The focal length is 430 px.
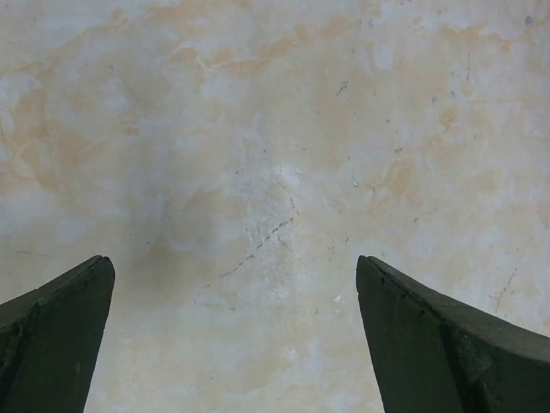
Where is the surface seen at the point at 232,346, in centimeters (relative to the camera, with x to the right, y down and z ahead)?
(-2.3, 7.4, 22.4)

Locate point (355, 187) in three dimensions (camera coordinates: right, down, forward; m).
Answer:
(0.044, -0.011, 0.244)

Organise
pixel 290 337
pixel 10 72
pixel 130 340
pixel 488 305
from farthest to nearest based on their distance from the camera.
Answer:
1. pixel 488 305
2. pixel 290 337
3. pixel 130 340
4. pixel 10 72

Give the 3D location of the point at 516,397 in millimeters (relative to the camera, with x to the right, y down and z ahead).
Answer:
(37, 29, 68)

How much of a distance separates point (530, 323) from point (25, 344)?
0.314 meters

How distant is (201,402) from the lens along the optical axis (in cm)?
22.0

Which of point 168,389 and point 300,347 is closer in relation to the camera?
point 168,389

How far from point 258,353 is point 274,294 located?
33 mm

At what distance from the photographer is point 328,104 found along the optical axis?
23.5 centimetres

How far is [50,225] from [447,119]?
0.227m

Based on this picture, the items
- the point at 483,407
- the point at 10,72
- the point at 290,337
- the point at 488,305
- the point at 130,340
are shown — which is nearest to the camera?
the point at 483,407

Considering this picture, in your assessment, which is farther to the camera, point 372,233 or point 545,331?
point 545,331

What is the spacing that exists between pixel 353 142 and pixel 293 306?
96mm

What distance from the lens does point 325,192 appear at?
238 millimetres

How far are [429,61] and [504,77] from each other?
0.185 ft

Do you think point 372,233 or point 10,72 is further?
point 372,233

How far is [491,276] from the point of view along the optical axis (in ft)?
0.934

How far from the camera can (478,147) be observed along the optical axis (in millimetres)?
274

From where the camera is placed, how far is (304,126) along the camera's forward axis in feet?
0.757

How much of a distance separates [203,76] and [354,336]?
0.546 feet

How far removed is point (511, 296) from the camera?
0.959 ft

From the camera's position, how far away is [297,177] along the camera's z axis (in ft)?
0.758

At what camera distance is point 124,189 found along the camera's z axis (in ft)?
0.652
